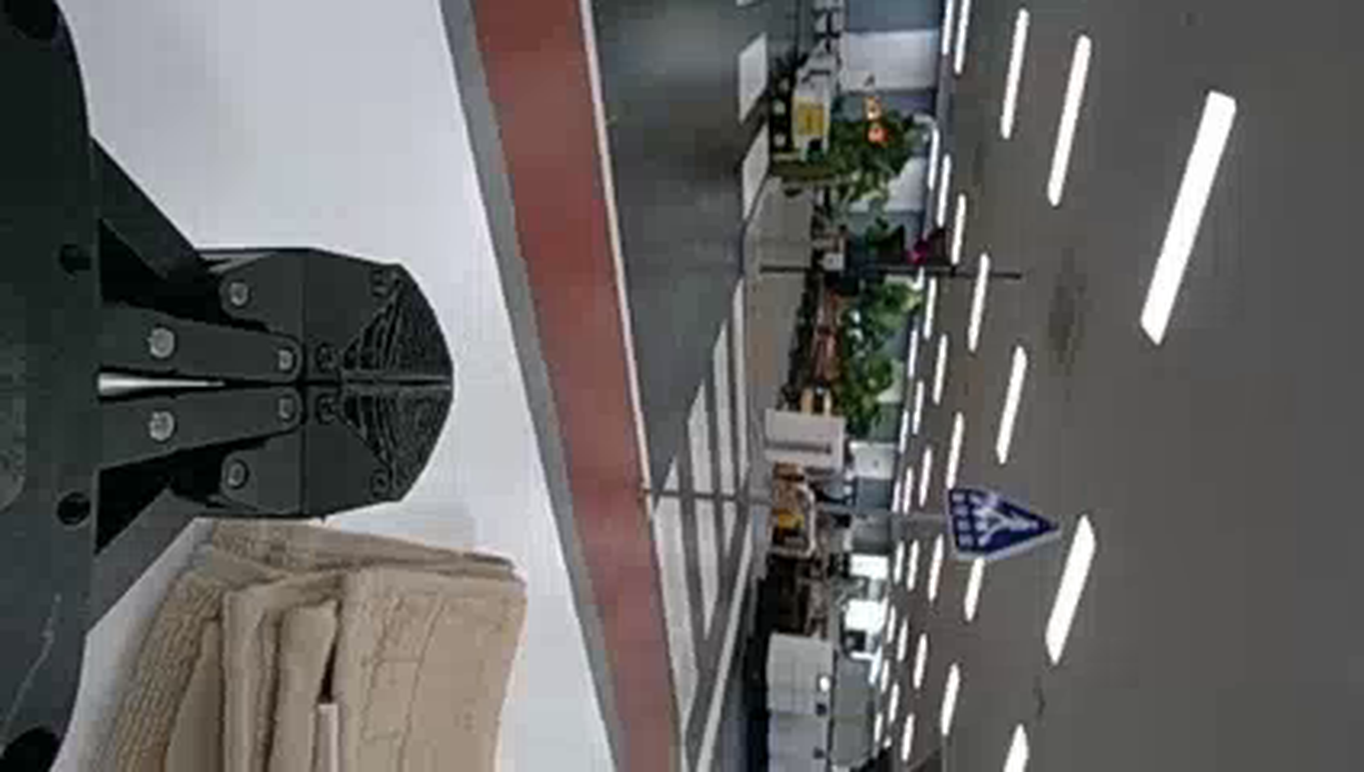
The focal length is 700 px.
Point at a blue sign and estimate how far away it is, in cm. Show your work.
Location: (995, 522)
Edge pixels: (950, 524), (1053, 524)
Size in the image = 1053 - 950 = 103 px
Actual size: about 46.1 cm
Depth = focal length * actual size / size in the image = 700 * 46.1 / 103 = 313.3 cm
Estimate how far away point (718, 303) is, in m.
5.811
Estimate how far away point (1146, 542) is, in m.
3.879
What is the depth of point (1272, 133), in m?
2.890
